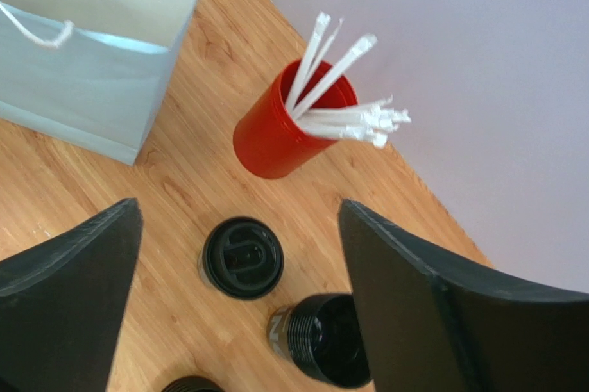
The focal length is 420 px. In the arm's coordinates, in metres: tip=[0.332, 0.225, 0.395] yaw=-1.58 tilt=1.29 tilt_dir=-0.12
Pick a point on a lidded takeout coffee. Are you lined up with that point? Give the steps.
Lidded takeout coffee: at (243, 258)
Going straight down, the gripper lands at: (128, 289)
Error right in the picture ≈ 0.103 m
Error up in the picture ≈ 0.026 m
Picture right, in the arm's axes = (cos(yaw), sin(yaw)) = (cos(-1.58), sin(-1.58)) = (-0.009, -1.000)
Picture up, in the arm's axes = (-sin(yaw), cos(yaw)) = (1.000, -0.009)
Move = error right * picture right + error up * picture up = 0.103 * (-0.009, -1.000) + 0.026 * (1.000, -0.009) = (0.025, -0.103) m
Target = tip + move = (0.332, 0.225) + (0.025, -0.103) = (0.357, 0.122) m
Length of the move = sqrt(0.025^2 + (-0.103)^2) = 0.106 m
Lined up (within 0.02 m)? 0.106 >= 0.02, so no
